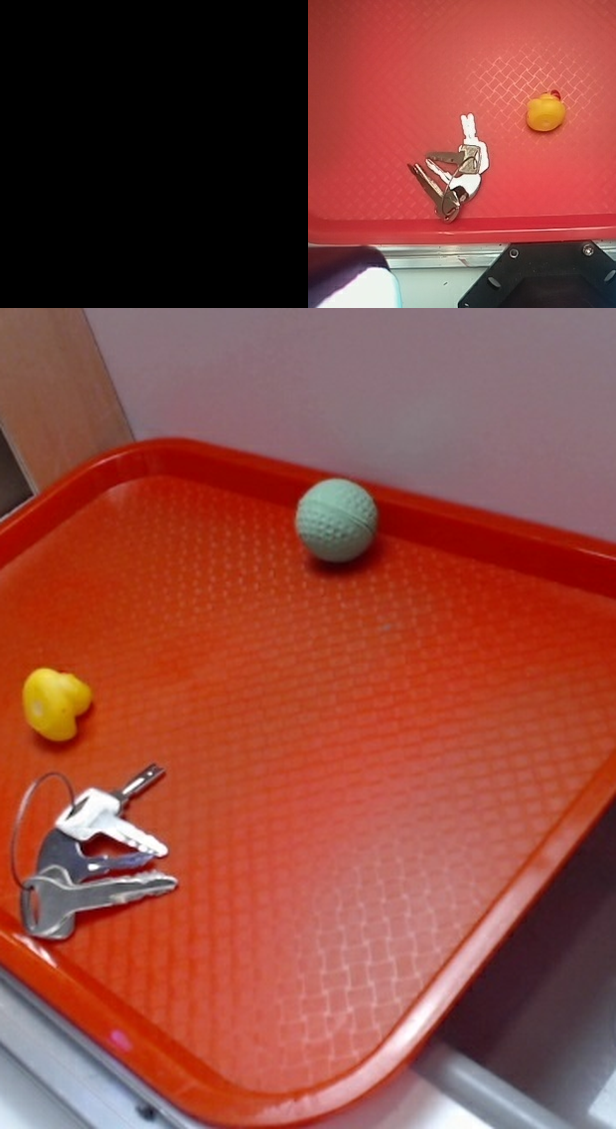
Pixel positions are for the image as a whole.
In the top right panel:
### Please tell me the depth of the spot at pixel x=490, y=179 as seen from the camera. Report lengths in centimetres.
The camera is 28.8cm from the spot at pixel x=490, y=179.

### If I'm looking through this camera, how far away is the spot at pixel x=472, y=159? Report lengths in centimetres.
Somewhere near 28.8cm.

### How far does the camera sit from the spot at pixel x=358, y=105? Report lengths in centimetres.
31.1cm or so.

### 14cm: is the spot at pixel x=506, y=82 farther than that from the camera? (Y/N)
Y

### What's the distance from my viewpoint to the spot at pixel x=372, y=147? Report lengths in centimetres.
Roughly 30.6cm.

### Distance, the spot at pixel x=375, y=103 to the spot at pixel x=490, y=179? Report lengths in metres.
It's about 0.124m.

